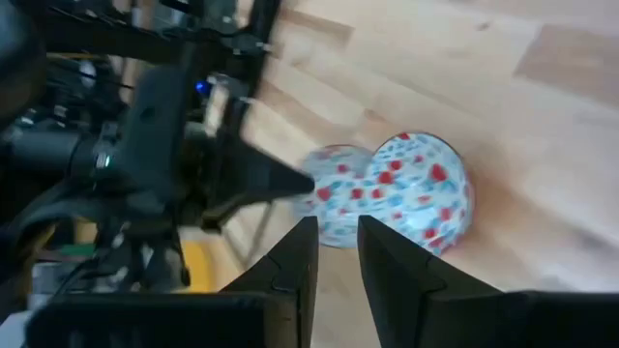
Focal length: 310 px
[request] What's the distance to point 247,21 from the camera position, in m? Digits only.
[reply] 0.620
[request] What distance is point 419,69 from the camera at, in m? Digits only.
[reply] 0.353
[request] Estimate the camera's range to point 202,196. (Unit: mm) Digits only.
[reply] 210
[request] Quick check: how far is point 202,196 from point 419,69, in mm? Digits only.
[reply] 277
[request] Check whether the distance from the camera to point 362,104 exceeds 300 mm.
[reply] yes
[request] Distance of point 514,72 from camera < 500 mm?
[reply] yes
